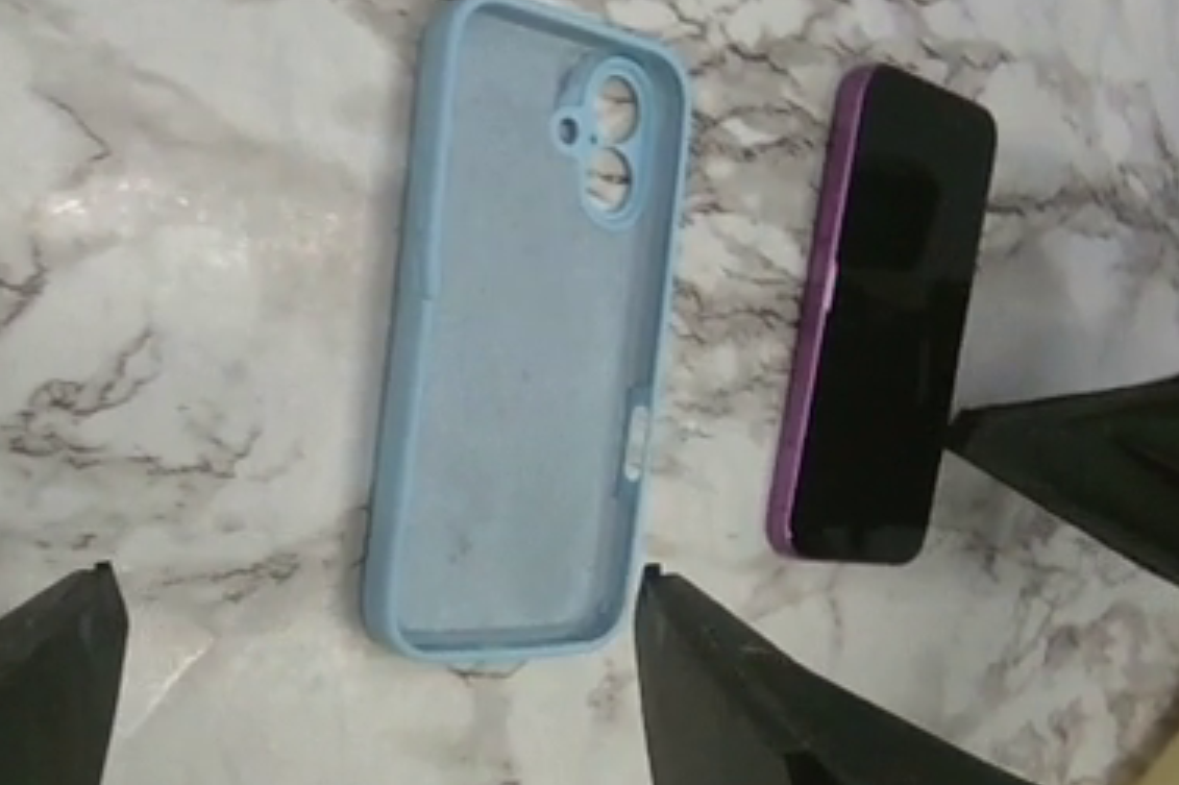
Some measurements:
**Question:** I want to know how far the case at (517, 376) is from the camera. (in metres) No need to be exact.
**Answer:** about 0.29 m

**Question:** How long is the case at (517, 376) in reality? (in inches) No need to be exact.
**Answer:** about 6 in

